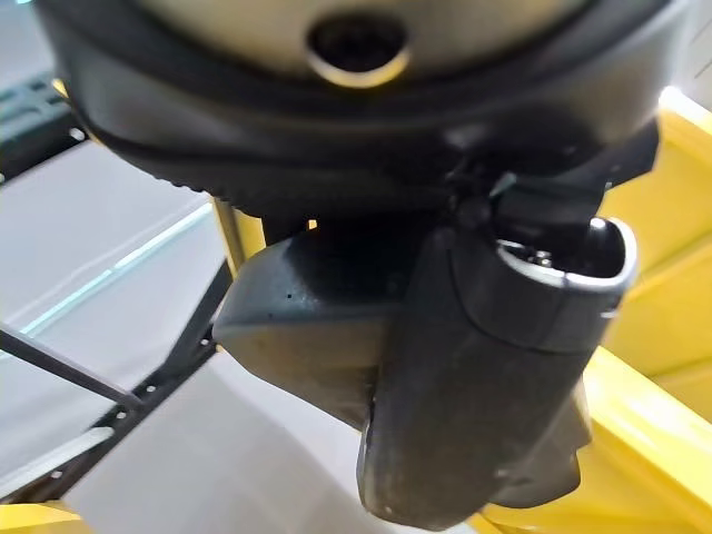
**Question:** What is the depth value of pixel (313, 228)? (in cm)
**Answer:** Its depth is about 7.8 centimeters.

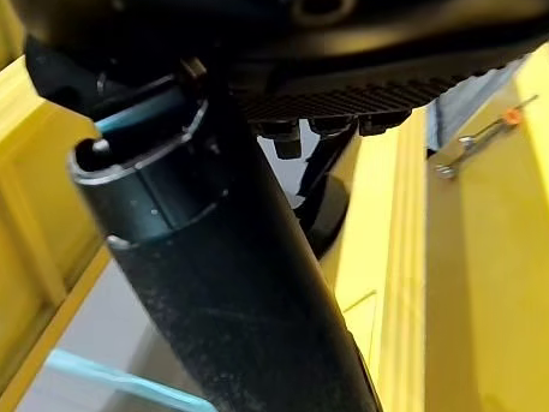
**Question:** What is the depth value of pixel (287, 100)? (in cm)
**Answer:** Its depth is about 6.6 centimeters.

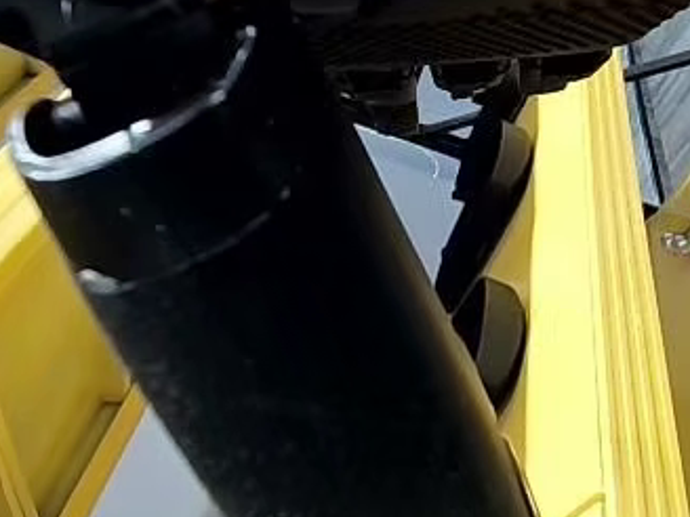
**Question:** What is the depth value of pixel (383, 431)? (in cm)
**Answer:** Its depth is about 6.2 centimeters.

